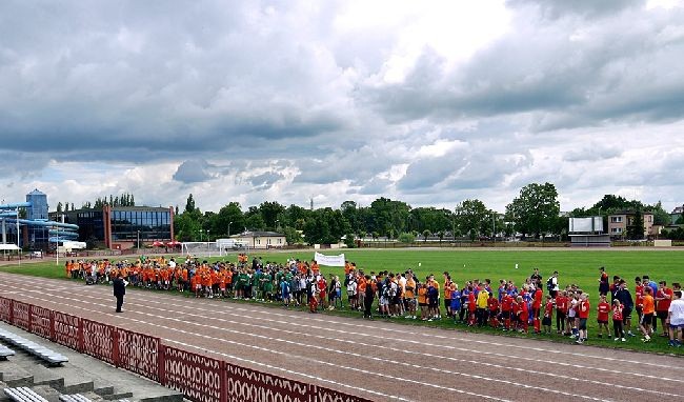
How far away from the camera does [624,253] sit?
65.9 m

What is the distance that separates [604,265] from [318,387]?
4511 cm

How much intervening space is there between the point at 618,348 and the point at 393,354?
21.7 feet

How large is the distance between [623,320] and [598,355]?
425 centimetres

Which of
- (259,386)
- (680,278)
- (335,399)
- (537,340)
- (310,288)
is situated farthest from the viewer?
(680,278)

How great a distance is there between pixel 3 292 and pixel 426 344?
3322 cm

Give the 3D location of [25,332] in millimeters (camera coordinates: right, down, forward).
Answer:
(-10777, 4465, 21188)

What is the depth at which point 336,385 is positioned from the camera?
14539 mm

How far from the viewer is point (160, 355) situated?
1331cm

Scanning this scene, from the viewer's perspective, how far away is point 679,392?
13.5 metres

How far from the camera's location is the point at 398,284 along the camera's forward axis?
25656 mm

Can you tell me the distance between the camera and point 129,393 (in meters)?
12.0

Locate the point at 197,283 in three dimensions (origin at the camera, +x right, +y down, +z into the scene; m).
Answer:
(-8.17, 4.66, 35.09)

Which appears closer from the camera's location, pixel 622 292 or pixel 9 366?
pixel 9 366

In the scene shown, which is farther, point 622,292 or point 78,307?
point 78,307

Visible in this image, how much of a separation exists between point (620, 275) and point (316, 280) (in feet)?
74.1

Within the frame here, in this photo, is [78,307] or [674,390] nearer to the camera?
[674,390]

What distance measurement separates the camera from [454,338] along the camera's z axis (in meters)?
20.6

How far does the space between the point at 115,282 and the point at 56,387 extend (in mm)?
17154

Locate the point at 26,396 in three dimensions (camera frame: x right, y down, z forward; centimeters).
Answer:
(-532, 330, 1050)

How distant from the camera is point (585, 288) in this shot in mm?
32469

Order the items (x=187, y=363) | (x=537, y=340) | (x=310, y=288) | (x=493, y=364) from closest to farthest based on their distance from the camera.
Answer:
(x=187, y=363), (x=493, y=364), (x=537, y=340), (x=310, y=288)

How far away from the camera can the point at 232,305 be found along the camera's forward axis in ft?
100
